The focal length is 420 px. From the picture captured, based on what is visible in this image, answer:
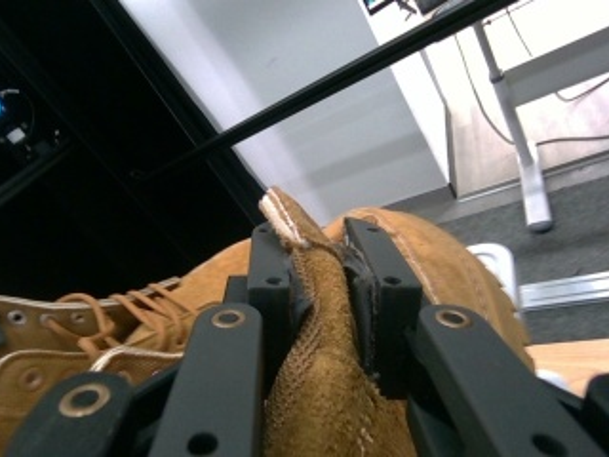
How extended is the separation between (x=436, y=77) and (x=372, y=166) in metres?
0.841

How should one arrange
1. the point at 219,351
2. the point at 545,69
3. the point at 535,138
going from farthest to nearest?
the point at 535,138, the point at 545,69, the point at 219,351

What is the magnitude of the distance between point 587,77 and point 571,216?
0.456 metres

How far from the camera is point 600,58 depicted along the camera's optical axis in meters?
1.331

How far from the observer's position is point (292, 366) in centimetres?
7.7

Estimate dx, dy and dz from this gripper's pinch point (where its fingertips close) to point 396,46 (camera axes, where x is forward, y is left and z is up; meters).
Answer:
(0.717, -0.180, 0.367)

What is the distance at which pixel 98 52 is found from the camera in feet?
3.726

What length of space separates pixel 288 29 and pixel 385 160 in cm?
61.3

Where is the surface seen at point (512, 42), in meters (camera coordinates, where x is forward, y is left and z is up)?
(1.565, -0.769, 0.687)

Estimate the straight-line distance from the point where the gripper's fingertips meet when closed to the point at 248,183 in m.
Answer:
1.372

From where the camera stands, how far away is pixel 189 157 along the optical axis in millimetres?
1209

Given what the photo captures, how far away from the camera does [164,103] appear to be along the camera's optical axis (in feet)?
3.949

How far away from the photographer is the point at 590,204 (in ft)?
4.328

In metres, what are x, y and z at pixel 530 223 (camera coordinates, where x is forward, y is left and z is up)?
(1.338, -0.707, 0.015)

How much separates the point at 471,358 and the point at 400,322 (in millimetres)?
17

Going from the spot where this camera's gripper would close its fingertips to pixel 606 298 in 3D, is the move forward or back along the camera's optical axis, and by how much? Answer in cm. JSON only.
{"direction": "forward", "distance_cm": 95.9}

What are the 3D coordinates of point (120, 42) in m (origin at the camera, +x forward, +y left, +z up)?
(1.114, 0.510, 0.516)

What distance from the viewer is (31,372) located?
0.171m

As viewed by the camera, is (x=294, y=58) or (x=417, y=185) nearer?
(x=294, y=58)

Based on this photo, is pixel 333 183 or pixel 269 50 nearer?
pixel 269 50

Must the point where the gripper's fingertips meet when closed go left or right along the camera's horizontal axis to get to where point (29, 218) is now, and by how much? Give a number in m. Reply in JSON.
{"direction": "left", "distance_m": 0.758}

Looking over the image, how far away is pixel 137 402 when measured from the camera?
63 mm

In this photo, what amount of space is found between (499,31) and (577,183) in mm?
616

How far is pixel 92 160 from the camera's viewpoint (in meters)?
1.257

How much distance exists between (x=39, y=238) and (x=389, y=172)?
1.250 metres

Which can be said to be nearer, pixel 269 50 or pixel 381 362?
pixel 381 362

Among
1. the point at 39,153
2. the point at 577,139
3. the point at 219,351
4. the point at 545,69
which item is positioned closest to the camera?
the point at 219,351
